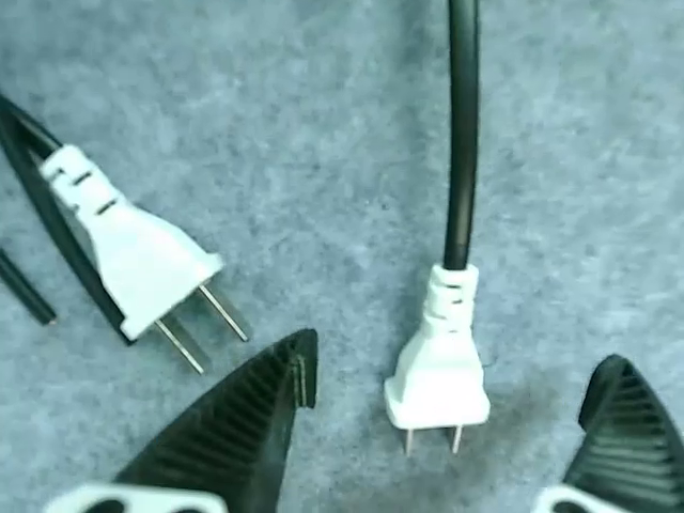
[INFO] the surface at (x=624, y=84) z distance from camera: 11.7 cm
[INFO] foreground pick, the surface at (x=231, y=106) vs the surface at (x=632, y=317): The surface at (x=231, y=106)
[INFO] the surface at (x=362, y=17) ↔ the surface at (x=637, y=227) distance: 8.7 cm
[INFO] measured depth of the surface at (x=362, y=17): 10.8 cm
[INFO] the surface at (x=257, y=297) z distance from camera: 12.3 cm
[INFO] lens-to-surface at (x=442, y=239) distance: 12.4 cm
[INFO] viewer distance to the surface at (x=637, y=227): 12.7 cm
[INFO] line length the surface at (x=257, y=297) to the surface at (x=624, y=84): 10.4 cm
